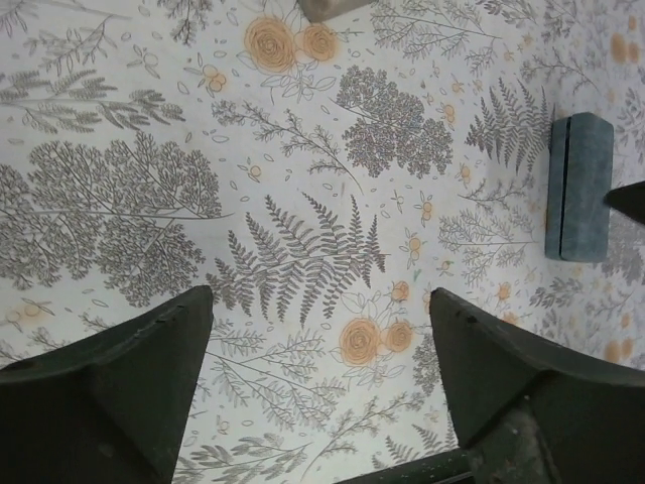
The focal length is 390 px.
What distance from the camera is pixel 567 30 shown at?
0.458 meters

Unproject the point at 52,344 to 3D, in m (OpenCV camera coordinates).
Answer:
(-0.155, 0.057, 0.223)

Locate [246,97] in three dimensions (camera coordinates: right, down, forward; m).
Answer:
(-0.054, -0.104, 0.275)

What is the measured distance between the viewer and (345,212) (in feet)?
1.035

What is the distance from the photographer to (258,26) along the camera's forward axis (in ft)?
0.912

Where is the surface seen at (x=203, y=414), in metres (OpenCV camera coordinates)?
(-0.082, 0.114, 0.264)

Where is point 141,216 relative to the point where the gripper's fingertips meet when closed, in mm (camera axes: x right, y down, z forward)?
(-112, -38, 95)

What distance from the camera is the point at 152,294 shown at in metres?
0.248

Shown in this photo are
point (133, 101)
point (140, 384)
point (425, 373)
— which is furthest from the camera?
point (425, 373)

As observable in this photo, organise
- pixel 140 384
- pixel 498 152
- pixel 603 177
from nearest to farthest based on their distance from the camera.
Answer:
pixel 140 384 < pixel 498 152 < pixel 603 177

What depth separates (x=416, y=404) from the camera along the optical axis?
1.165 ft

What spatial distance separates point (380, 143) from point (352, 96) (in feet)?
0.147

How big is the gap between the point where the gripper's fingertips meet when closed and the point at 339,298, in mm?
167

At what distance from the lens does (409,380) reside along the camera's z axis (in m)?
0.351

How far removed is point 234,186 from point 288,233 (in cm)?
5.2

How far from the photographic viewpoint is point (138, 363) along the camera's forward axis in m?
0.092

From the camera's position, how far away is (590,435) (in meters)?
0.061

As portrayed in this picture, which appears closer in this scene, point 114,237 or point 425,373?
point 114,237

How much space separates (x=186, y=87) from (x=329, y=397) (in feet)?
0.818

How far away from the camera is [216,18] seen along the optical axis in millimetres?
264

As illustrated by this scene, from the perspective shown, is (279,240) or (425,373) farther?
(425,373)

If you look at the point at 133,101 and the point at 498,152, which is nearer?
the point at 133,101

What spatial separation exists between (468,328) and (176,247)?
0.653 feet

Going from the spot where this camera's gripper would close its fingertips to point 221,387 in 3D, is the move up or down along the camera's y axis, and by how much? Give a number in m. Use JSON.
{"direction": "down", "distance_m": 0.079}

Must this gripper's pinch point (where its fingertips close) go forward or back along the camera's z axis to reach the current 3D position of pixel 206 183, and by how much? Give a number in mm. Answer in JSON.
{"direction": "forward", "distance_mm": 114}

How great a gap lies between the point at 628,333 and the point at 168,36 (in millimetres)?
648

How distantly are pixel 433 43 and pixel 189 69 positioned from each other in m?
0.225
